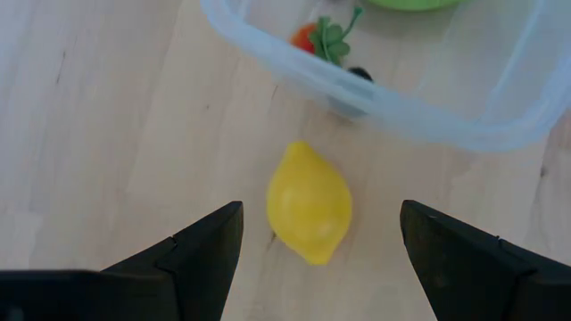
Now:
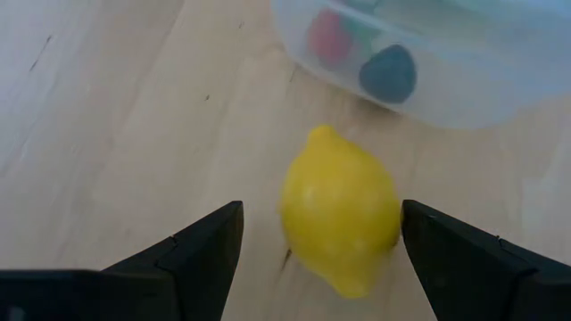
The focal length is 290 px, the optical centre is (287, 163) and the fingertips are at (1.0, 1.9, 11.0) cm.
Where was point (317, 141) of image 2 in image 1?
[292, 158]
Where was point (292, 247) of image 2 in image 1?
[276, 232]
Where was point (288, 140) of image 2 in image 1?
[273, 144]
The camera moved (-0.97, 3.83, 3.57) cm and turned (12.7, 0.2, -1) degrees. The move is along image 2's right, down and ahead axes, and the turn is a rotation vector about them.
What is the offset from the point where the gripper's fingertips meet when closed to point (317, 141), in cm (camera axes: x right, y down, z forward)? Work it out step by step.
In image 1: (292, 158)
Lens distortion: small
Corrected for the turn = (292, 158) rotated by (-12.7, -0.2, 1) degrees = (291, 223)
Shift in y = 223 − 141 = 82 px
Pixels from centre = 223 − 163 = 60 px
Depth = (focal length × move down − pixels from centre × move ahead) ÷ shift = (290 × 3.83 − 60 × 3.57) ÷ 82 = (1110.7 − 214.2) ÷ 82 = 896.5 ÷ 82 = 10.9 cm
Right of the camera = (x − centre x) × depth ÷ focal length = (317 − 287) × 10.9 ÷ 290 = 1.1 cm
Down from the camera = (y − centre y) × depth ÷ focal length = (141 − 163) × 10.9 ÷ 290 = -0.8 cm
Offset = (right, down, depth) − fingertips = (1.1, -0.8, 10.9) − (1.0, 1.9, 11.0) = (0.1, -2.7, -0.1) cm
Between the fingers? no
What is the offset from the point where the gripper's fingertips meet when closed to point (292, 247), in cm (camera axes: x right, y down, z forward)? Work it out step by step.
In image 1: (276, 232)
Lens distortion: small
Corrected for the turn = (276, 232) rotated by (-12.7, -0.2, 1) degrees = (272, 305)
Shift in y = 305 − 247 = 58 px
Pixels from centre = 305 − 163 = 142 px
Depth = (focal length × move down − pixels from centre × move ahead) ÷ shift = (290 × 3.83 − 142 × 3.57) ÷ 58 = (1110.7 − 506.94) ÷ 58 = 603.76 ÷ 58 = 10.4 cm
Right of the camera = (x − centre x) × depth ÷ focal length = (292 − 287) × 10.4 ÷ 290 = 0.2 cm
Down from the camera = (y − centre y) × depth ÷ focal length = (247 − 163) × 10.4 ÷ 290 = 3.0 cm
Offset = (right, down, depth) − fingertips = (0.2, 3.0, 10.4) − (1.0, 1.9, 11.0) = (-0.8, 1.1, -0.6) cm
Between the fingers? yes
